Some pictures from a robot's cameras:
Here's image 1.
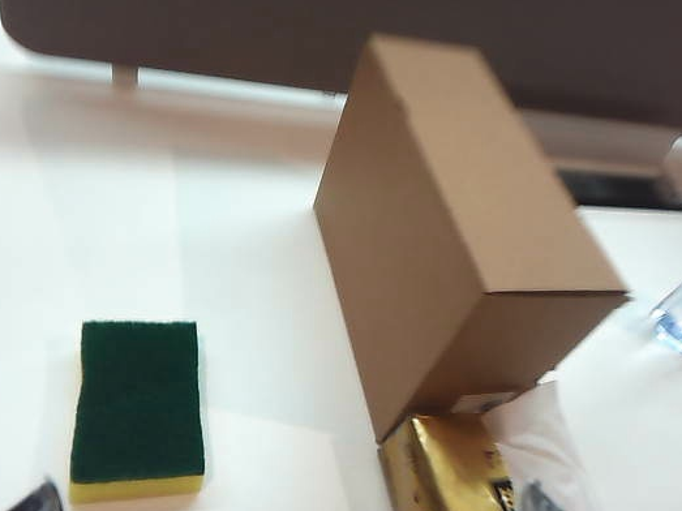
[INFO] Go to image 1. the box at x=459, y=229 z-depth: 313 mm.
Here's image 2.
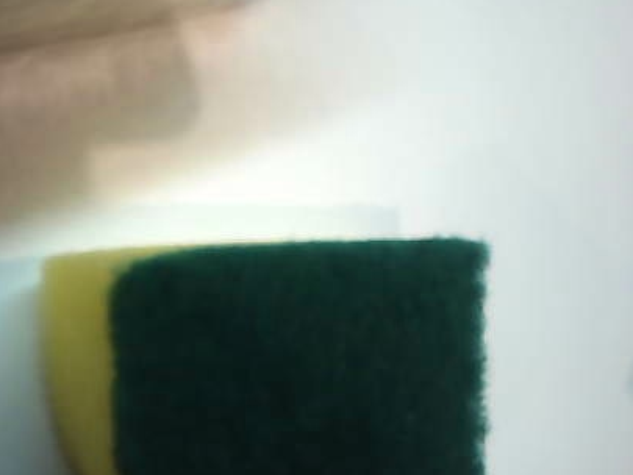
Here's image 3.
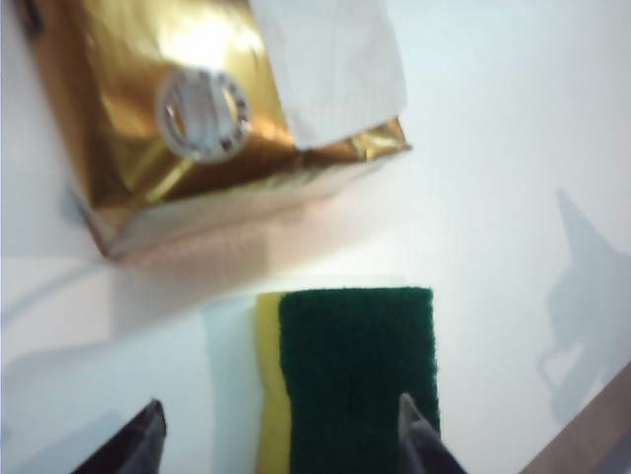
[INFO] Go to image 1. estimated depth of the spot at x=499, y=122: 406 mm.
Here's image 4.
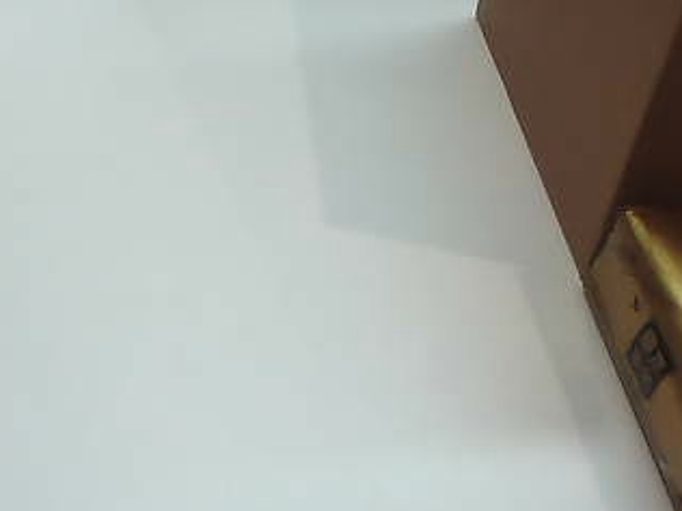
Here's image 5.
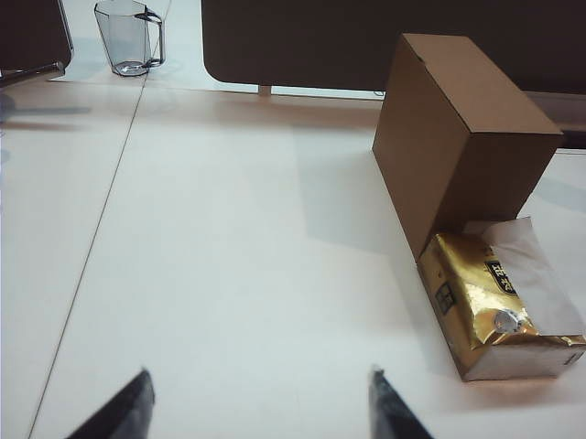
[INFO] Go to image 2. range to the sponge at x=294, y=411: 90 mm.
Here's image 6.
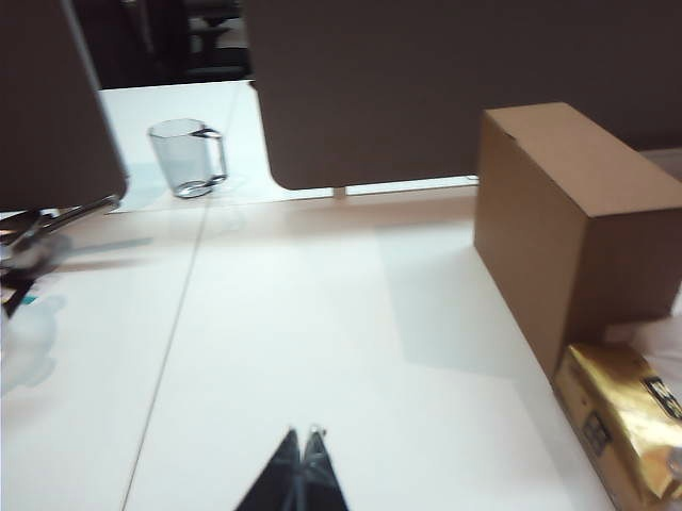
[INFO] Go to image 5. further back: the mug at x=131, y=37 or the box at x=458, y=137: The mug.
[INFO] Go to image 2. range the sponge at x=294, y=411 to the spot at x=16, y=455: 42 mm.
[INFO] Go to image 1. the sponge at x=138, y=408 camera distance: 345 mm.
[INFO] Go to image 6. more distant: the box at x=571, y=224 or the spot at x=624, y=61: The spot at x=624, y=61.
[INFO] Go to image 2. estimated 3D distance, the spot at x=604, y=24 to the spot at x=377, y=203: 107 mm.
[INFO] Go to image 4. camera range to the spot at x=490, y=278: 480 mm.
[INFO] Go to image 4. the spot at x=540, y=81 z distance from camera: 531 mm.
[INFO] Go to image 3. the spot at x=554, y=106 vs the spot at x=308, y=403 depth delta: 158 mm.
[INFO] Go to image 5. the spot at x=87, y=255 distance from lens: 437 mm.
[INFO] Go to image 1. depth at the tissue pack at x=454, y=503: 329 mm.
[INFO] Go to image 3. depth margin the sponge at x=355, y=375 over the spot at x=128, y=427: 76 mm.
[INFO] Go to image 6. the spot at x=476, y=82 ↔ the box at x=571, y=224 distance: 355 mm.
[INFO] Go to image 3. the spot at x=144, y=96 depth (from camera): 108 mm.
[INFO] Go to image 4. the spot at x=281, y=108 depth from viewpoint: 554 mm.
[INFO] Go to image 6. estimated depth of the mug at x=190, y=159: 743 mm.
